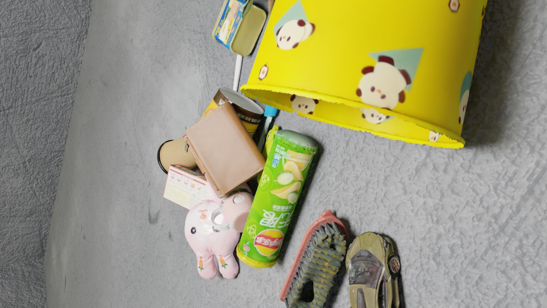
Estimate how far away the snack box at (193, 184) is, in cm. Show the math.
Opposite edges: (167, 175), (216, 197)
Physical size parallel to the image plane ≈ 11.5 cm
Size in the image = sqrt((216 - 167)^2 + (197 - 175)^2) = 54 px
Focal length ≈ 390 px
Depth = focal length * physical size / size in the image = 390 * 11.5 / 54 = 83.1 cm
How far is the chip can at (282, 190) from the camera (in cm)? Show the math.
Opposite edges: (298, 132), (253, 267)
Physical size parallel to the image plane ≈ 22.5 cm
Size in the image = sqrt((298 - 253)^2 + (267 - 132)^2) = 142 px
Depth = focal length * physical size / size in the image = 390 * 22.5 / 142 = 61.8 cm
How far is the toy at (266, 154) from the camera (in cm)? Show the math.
Opposite edges: (278, 126), (257, 181)
Physical size parallel to the image plane ≈ 10.2 cm
Size in the image = sqrt((278 - 257)^2 + (181 - 126)^2) = 59 px
Depth = focal length * physical size / size in the image = 390 * 10.2 / 59 = 67.4 cm
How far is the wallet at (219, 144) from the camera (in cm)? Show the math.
Opposite edges: (204, 116), (245, 182)
Physical size parallel to the image plane ≈ 13.1 cm
Size in the image = sqrt((245 - 204)^2 + (182 - 116)^2) = 78 px
Depth = focal length * physical size / size in the image = 390 * 13.1 / 78 = 65.5 cm
